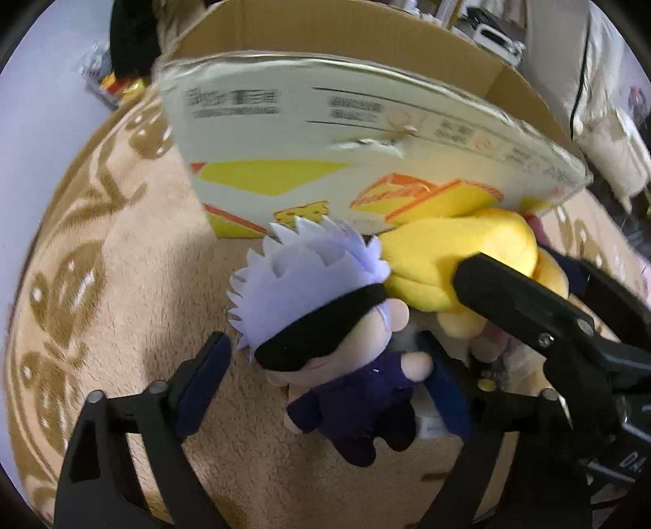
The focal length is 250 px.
<question>Let me know the depth of the spot at (273, 149). Measure in centimeters.</question>
<answer>7.9 centimetres.</answer>
<question>Let me know the depth of the doll located at (325, 325). Measure in centimeters.</question>
<answer>8.5 centimetres.</answer>
<question>Let me know the depth of the beige blanket located at (134, 293). Measure in centimeters.</question>
<answer>12.6 centimetres.</answer>
<question>Let me know the depth of the spot at (467, 282). Measure in centimeters.</question>
<answer>7.4 centimetres.</answer>
